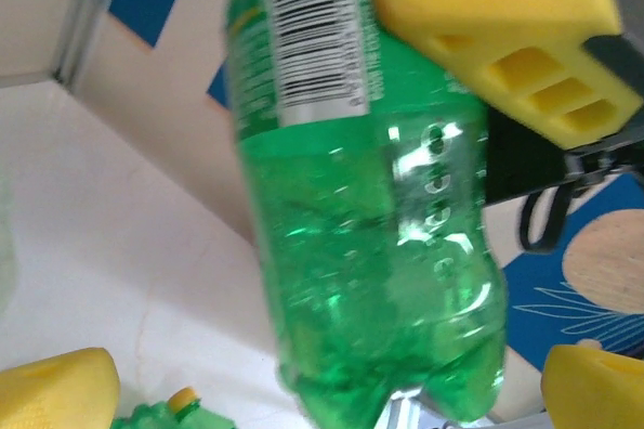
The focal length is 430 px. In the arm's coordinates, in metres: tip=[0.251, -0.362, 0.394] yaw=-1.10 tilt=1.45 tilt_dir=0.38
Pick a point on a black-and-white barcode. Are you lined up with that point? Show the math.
Black-and-white barcode: at (315, 33)
Spot straight below the gripper: (328, 369)
Gap right in the picture: about -0.038 m
Gap up in the picture: about 0.025 m
Picture right, in the arm's axes = (cos(yaw), sin(yaw)) = (cos(-1.10), sin(-1.10)) = (0.454, -0.891)
Picture up, in the arm's axes = (-sin(yaw), cos(yaw)) = (0.891, 0.454)
Move = gap right * picture right + gap up * picture up = -0.038 * (0.454, -0.891) + 0.025 * (0.891, 0.454) = (0.005, 0.045) m
Goal = tip + move = (0.251, -0.362) + (0.005, 0.045) = (0.256, -0.317) m
Length of the move = sqrt(0.005^2 + 0.045^2) = 0.045 m
Lined up (within 0.02 m)? 0.045 >= 0.02, so no
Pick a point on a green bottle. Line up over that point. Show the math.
Green bottle: at (375, 256)
Spot straight below the gripper: (328, 369)
Gap right in the picture: about -0.007 m (as if seen from straight overhead; perspective puts the point's pixel right of the landing spot)
Gap up in the picture: about 0.007 m
Picture right, in the arm's axes = (cos(yaw), sin(yaw)) = (cos(-1.10), sin(-1.10)) = (0.454, -0.891)
Picture up, in the arm's axes = (-sin(yaw), cos(yaw)) = (0.891, 0.454)
Move = gap right * picture right + gap up * picture up = -0.007 * (0.454, -0.891) + 0.007 * (0.891, 0.454) = (0.003, 0.009) m
Goal = tip + move = (0.251, -0.362) + (0.003, 0.009) = (0.254, -0.353) m
Length of the move = sqrt(0.003^2 + 0.009^2) = 0.009 m
Lined up to begin with (within 0.02 m)? 0.009 < 0.02, so yes
